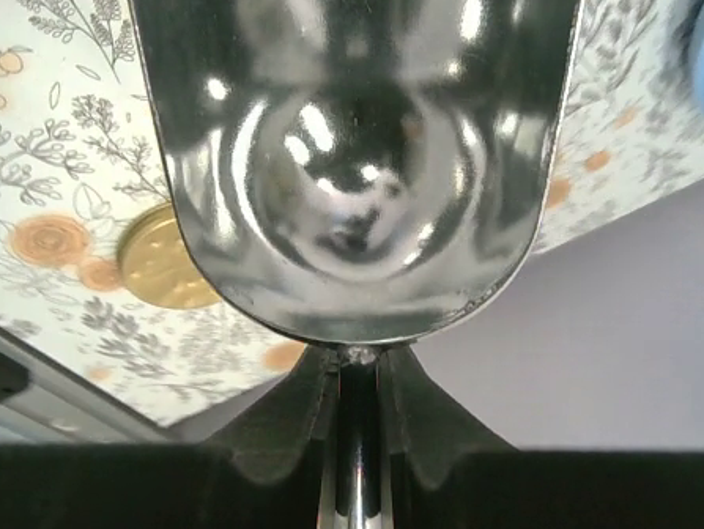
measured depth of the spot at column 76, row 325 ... 0.389 metres
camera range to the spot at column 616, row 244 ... 0.539 metres
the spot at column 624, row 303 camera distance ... 0.513 metres
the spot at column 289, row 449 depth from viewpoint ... 0.076 metres
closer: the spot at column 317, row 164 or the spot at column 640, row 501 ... the spot at column 640, row 501
